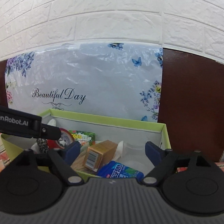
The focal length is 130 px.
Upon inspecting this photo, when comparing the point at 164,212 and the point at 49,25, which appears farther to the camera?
the point at 49,25

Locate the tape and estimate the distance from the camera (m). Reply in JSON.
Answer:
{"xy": [63, 139], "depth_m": 0.190}

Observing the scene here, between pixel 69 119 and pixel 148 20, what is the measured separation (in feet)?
0.944

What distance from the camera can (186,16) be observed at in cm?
18.8

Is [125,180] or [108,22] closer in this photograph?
[125,180]

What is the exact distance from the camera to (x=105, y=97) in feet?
0.856

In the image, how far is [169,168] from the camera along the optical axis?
0.214 feet

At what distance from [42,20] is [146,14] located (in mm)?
291

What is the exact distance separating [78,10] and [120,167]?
1.160 ft

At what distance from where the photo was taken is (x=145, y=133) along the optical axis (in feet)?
0.817

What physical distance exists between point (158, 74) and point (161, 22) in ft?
0.406

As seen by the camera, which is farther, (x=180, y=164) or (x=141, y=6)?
(x=141, y=6)

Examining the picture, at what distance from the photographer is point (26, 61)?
0.932 ft

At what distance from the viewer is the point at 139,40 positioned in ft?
0.769

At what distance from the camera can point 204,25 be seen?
0.182m

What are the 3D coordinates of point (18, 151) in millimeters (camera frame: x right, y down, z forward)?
(-141, 60, 148)

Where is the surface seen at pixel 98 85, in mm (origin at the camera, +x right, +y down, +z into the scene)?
(-27, -54, 257)

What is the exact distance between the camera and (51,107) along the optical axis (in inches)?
11.96
